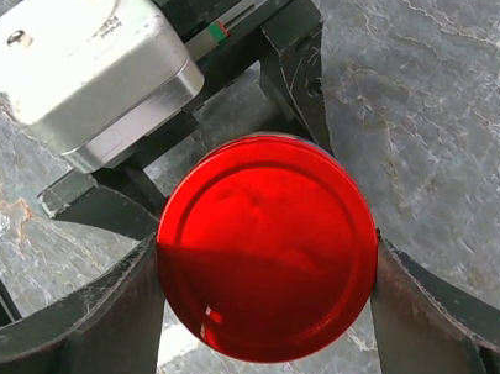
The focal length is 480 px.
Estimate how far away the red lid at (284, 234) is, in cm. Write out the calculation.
Real size ≈ 6.4 cm
Opposite edges: (190, 329), (346, 173)
Apparent size = √((346 − 190)² + (329 − 173)²) = 221 px
Depth = focal length × real size ÷ apparent size = 480 × 6.4 ÷ 221 = 13.9 cm
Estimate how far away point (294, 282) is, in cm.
13.8
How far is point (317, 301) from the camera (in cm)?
13.8
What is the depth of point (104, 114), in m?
0.114
